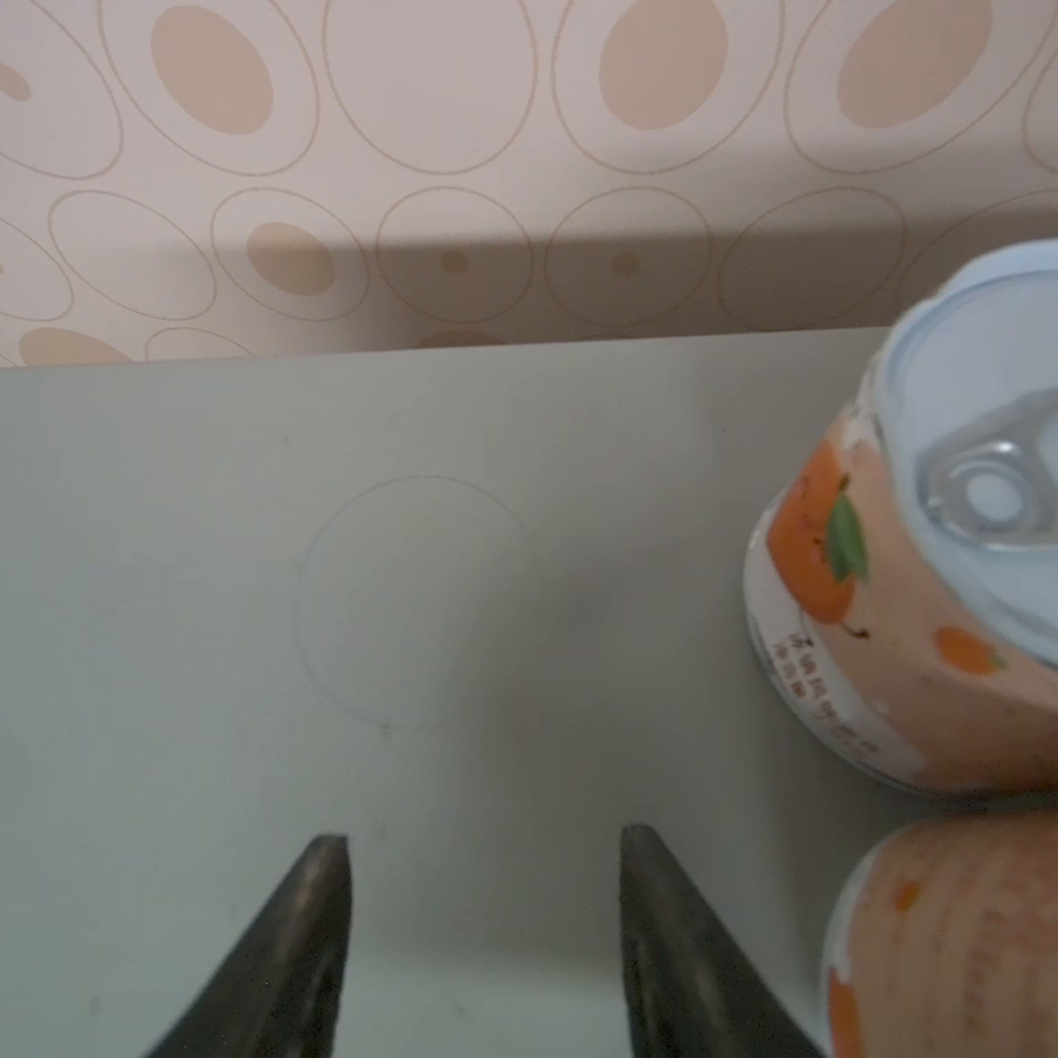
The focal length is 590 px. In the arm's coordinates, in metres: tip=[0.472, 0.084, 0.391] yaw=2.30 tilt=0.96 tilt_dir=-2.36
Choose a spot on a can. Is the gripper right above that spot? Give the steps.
Can: at (1039, 560)
Going straight down, the gripper lands at: (488, 860)
Error right in the image ≈ 0.075 m
Error up in the image ≈ 0.030 m
Image right, in the arm's axes = (cos(yaw), sin(yaw)) = (cos(2.30), sin(2.30)) = (-0.666, 0.746)
Image up, in the arm's axes = (-sin(yaw), cos(yaw)) = (-0.746, -0.666)
Move = error right × image right + error up × image up = 0.075 × (-0.666, 0.746) + 0.030 × (-0.746, -0.666) = (-0.072, 0.036) m
New position = tip + move = (0.472, 0.084) + (-0.072, 0.036) = (0.400, 0.120) m
Distance to move = √((-0.072)² + 0.036²) = 0.080 m
Lined up (within 0.02 m)? 0.080 ≥ 0.02, so no
